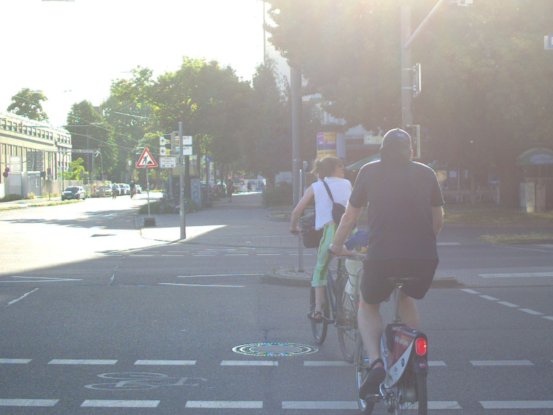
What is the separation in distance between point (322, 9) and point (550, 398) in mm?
31369

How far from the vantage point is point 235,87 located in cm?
7004

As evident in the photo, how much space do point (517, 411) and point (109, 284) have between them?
9.91 m

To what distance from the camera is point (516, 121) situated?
40.2 metres

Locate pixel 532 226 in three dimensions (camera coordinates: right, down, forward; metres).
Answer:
(8.02, 0.60, 37.88)

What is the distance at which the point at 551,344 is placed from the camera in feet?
36.7

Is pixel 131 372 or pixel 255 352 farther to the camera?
pixel 255 352

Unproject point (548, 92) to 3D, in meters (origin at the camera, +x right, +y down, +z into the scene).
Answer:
(7.78, -3.26, 34.56)

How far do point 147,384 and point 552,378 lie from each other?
10.3 ft

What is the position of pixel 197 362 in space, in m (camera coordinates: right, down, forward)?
(-0.67, 1.29, 10.15)

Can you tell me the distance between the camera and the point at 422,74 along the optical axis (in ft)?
121

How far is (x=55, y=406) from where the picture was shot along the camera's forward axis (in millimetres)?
8212

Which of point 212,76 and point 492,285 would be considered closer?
point 492,285

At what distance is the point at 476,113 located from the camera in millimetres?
39419

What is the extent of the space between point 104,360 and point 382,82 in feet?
93.4

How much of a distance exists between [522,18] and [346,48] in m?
6.89

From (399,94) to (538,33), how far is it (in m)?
4.70

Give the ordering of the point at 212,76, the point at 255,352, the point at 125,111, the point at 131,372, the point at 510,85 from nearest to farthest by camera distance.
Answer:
the point at 131,372, the point at 255,352, the point at 510,85, the point at 212,76, the point at 125,111

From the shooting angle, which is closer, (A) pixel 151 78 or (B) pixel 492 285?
(B) pixel 492 285

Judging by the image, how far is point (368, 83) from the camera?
124 ft

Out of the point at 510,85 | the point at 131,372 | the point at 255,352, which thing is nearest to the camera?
the point at 131,372

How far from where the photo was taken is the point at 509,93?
116 feet

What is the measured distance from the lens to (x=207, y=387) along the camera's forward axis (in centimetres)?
900
